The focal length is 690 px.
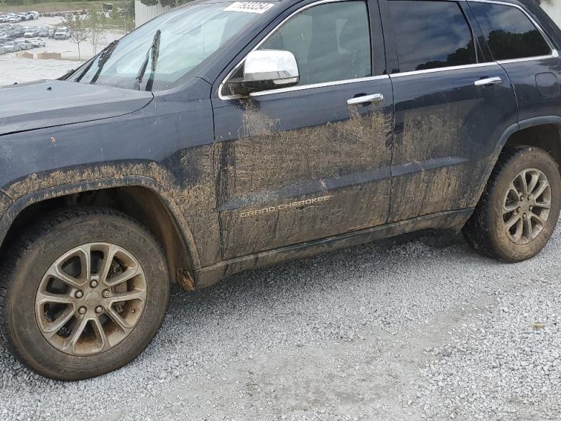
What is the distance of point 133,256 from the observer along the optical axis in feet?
11.0

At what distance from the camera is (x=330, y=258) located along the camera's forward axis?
5.08 meters

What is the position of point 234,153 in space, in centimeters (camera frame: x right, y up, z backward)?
(-24, 29, -354)

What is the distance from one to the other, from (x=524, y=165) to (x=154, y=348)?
2.79m

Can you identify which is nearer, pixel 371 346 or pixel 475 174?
pixel 371 346

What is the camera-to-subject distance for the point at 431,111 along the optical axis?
428 centimetres

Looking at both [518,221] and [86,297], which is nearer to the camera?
[86,297]

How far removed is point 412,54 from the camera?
4.30 m

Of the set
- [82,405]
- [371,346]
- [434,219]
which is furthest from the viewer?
[434,219]

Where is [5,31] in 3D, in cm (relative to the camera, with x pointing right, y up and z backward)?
(-2658, 1727, -6471)

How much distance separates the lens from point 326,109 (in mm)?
3844

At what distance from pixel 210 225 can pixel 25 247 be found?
3.07 feet

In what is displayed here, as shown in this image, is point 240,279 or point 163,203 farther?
point 240,279

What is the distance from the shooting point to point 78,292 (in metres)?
3.25

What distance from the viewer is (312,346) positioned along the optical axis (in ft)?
12.5

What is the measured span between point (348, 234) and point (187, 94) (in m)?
1.33

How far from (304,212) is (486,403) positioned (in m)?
1.32

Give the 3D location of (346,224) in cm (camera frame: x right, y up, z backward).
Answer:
(38, -8, -409)

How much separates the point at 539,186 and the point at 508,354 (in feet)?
5.55

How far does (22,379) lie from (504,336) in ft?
8.51

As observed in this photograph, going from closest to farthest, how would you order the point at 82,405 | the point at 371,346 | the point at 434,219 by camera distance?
1. the point at 82,405
2. the point at 371,346
3. the point at 434,219

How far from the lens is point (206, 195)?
3493mm

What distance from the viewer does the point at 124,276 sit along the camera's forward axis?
11.0 ft
